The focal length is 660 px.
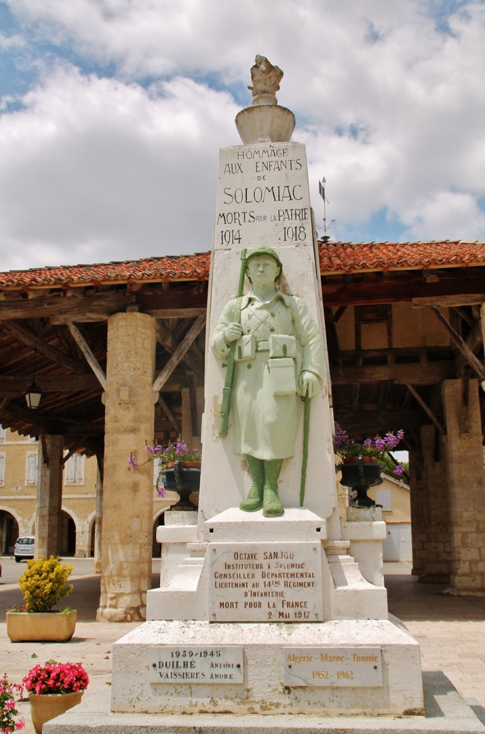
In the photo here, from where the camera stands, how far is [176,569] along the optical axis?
4160mm

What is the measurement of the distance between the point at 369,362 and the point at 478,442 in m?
2.70

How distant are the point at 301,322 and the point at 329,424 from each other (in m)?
0.69

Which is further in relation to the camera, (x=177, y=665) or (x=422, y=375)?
(x=422, y=375)

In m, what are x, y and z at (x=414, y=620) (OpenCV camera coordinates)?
(2.32, 3.41, 8.87)

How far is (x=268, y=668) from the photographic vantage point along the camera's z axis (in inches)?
131

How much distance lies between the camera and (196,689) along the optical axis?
333 cm

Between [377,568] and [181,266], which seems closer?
[377,568]

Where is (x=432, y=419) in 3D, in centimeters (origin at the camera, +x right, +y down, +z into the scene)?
(388, 108, 1346)

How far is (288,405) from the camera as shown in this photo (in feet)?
13.5

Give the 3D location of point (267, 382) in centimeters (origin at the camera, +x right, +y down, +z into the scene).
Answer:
(16, 10, 416)

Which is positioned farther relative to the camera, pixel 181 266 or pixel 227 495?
pixel 181 266

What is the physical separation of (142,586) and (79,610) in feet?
6.67

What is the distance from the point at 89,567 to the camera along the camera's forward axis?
22703 millimetres

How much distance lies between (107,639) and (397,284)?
627 centimetres

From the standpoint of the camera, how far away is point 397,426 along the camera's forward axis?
1652cm

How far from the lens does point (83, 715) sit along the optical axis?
3.26 meters

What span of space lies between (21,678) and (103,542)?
3.24 m

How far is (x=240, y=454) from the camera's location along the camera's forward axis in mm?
4207

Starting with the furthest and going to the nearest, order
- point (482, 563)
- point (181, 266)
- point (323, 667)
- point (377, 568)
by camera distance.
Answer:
point (482, 563)
point (181, 266)
point (377, 568)
point (323, 667)

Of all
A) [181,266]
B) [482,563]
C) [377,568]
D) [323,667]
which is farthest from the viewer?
[482,563]

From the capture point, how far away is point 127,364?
30.9ft

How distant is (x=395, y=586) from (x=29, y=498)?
19540 mm
